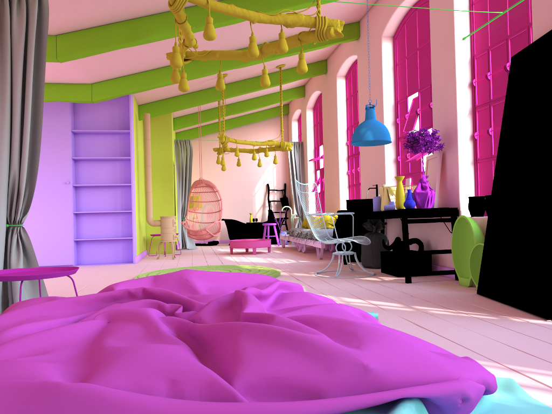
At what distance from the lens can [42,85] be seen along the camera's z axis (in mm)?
3913

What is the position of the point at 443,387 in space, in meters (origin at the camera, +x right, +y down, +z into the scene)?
(0.48, 0.50, 1.37)

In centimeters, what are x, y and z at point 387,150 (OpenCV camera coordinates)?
(174, -97, 743)

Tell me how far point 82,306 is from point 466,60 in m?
4.98

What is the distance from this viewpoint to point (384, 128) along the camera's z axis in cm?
611

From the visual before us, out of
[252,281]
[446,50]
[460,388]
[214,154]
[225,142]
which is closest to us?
[460,388]

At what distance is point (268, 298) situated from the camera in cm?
216

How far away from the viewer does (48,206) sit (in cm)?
812

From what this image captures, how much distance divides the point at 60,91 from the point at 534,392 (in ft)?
24.6

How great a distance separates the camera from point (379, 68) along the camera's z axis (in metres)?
7.52

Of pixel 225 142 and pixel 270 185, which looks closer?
pixel 225 142

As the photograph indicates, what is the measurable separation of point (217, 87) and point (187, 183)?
735 centimetres

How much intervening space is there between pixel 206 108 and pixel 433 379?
35.7 ft

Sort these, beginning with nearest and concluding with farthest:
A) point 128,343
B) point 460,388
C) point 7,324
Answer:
1. point 460,388
2. point 128,343
3. point 7,324

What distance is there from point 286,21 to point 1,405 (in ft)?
12.0

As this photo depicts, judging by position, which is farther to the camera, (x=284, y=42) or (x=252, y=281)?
(x=284, y=42)

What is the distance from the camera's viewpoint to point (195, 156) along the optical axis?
45.9 ft

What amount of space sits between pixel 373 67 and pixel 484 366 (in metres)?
6.26

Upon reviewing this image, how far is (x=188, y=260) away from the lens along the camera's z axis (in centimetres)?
877

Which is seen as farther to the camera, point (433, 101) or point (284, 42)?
point (433, 101)

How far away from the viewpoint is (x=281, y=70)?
10.1 m

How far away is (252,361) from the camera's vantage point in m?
1.29

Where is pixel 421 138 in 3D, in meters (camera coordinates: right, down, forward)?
(1.65, -0.85, 5.45)
